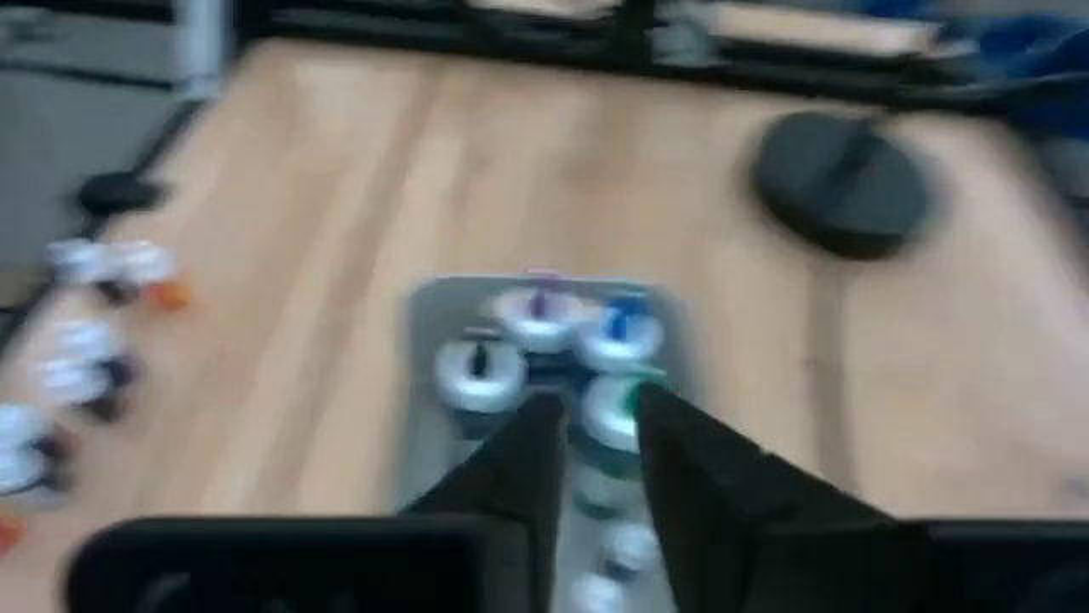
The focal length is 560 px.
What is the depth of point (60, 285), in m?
0.342
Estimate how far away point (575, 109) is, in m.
0.494
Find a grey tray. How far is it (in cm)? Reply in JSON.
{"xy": [448, 300], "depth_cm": 26.8}
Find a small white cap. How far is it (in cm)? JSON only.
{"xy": [77, 383], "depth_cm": 27.3}
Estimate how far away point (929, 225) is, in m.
0.439
